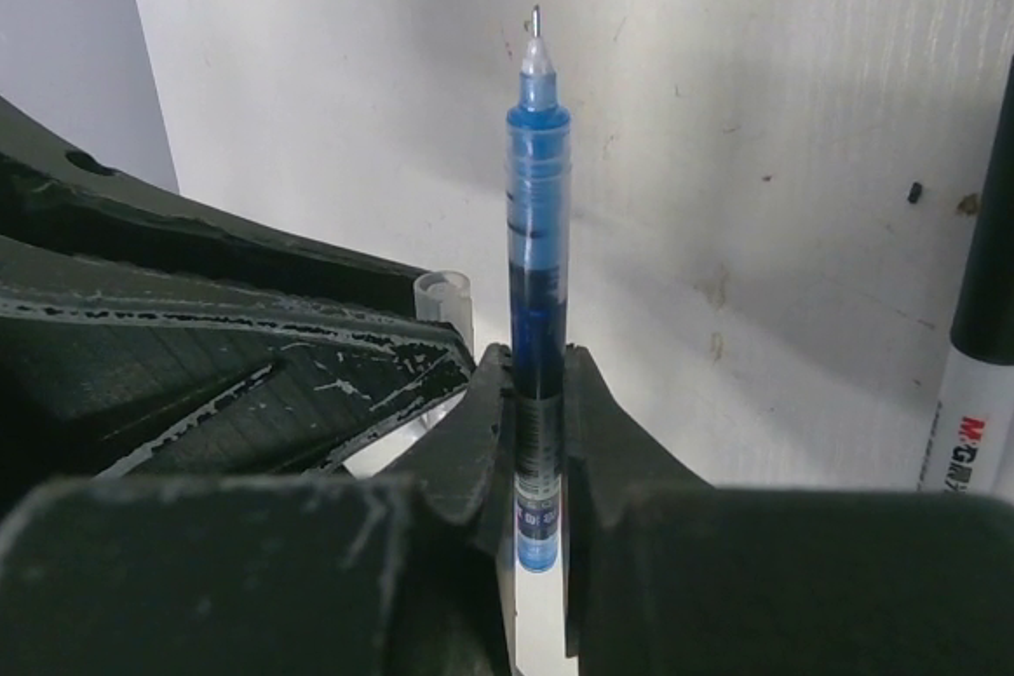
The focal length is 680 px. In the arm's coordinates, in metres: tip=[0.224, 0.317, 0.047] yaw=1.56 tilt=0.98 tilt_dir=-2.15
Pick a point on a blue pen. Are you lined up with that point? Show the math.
Blue pen: pixel (537, 119)
Where the gripper would land if lowered straight down: (543, 360)
Offset right in the picture: about 0.028 m
Offset up in the picture: about 0.058 m
Picture right, in the arm's axes = (cos(yaw), sin(yaw)) = (cos(1.56), sin(1.56)) = (0.011, 1.000)
Picture up, in the arm's axes = (-sin(yaw), cos(yaw)) = (-1.000, 0.011)
Move = offset right * picture right + offset up * picture up = 0.028 * (0.011, 1.000) + 0.058 * (-1.000, 0.011) = (-0.058, 0.029) m
New position = tip + move = (0.224, 0.317) + (-0.058, 0.029) = (0.166, 0.346) m
Distance to move = sqrt((-0.058)^2 + 0.029^2) = 0.065 m
Lined up (within 0.02 m)? 0.065 >= 0.02, so no
